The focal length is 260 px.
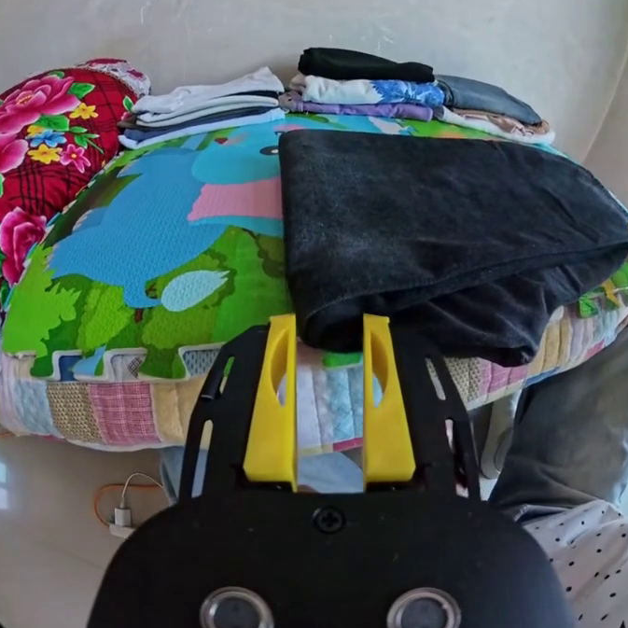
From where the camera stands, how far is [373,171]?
1.132 feet

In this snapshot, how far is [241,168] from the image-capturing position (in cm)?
43.4

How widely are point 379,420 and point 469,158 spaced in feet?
1.650

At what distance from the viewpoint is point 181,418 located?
24.3 centimetres

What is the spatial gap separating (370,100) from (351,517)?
88.3 centimetres

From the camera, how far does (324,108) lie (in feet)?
2.084

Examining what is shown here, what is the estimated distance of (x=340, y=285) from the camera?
22.0 centimetres

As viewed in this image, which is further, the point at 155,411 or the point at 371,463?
the point at 155,411

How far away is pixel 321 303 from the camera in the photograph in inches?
8.39

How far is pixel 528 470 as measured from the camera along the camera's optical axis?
37.4cm

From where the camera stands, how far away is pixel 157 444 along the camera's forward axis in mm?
257

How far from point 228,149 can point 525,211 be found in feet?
1.921

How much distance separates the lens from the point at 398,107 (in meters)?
0.626

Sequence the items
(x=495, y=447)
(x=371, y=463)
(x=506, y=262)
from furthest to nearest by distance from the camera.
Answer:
(x=495, y=447), (x=506, y=262), (x=371, y=463)

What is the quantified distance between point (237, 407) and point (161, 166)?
60.2 cm

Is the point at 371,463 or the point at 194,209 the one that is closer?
the point at 371,463

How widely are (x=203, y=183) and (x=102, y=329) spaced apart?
296mm

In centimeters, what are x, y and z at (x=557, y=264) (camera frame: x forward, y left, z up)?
(24.0, -30.9, 6.3)

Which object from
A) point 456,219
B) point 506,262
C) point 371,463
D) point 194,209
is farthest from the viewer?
point 194,209

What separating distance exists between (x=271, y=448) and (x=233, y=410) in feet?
0.059

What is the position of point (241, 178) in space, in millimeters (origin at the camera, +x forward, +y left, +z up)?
(410, 129, 231)

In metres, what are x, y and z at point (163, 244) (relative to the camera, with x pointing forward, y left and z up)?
(0.316, 0.203, 0.091)

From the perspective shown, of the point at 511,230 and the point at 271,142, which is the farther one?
the point at 271,142
